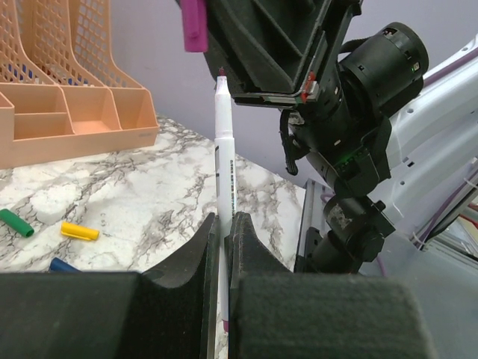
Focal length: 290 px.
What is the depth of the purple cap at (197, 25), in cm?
13.9
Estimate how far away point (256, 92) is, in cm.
18.7
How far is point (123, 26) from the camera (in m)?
0.688
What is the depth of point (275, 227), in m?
0.522
